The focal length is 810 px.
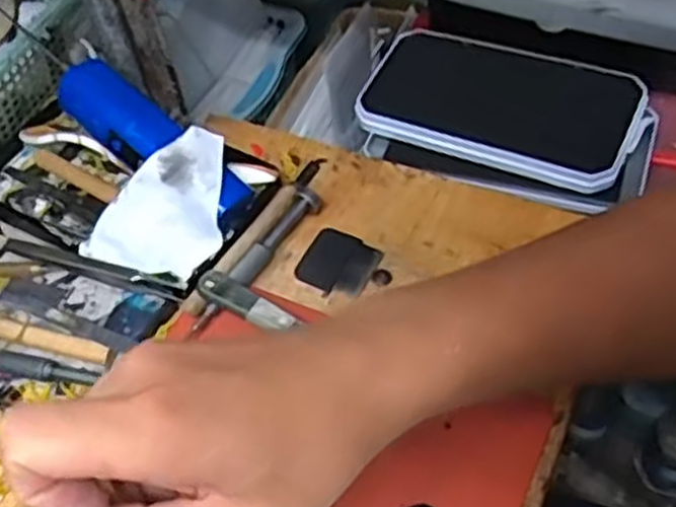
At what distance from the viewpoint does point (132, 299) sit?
0.45 meters

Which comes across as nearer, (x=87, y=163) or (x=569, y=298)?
(x=569, y=298)

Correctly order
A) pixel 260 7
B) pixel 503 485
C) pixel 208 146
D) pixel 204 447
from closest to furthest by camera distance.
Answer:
pixel 204 447
pixel 503 485
pixel 208 146
pixel 260 7

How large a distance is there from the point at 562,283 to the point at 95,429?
0.17 metres

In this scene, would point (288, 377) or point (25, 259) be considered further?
point (25, 259)

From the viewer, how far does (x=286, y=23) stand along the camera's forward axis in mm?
749

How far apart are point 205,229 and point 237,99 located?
266 millimetres

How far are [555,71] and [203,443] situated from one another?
39.1cm

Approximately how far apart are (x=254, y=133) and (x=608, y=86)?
0.762 feet

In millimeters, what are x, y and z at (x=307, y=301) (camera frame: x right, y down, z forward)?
(-17, 27, 453)

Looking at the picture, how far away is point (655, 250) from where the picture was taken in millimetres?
310

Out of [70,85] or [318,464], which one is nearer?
[318,464]

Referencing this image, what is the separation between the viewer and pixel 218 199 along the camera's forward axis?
44.9 centimetres

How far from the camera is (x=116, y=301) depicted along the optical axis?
457 millimetres

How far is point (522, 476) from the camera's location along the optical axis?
383 millimetres

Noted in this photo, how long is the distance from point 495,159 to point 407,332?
0.25 meters

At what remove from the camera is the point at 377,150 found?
1.826ft

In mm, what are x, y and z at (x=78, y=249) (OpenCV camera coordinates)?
(-151, -2, 467)

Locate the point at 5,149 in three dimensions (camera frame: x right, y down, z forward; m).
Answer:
(-0.217, -0.068, 0.520)

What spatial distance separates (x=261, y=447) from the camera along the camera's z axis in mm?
263

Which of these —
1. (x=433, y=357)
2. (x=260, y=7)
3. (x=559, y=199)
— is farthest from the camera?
(x=260, y=7)

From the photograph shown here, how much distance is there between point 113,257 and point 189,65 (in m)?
0.29

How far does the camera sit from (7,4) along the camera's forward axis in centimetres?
54.9
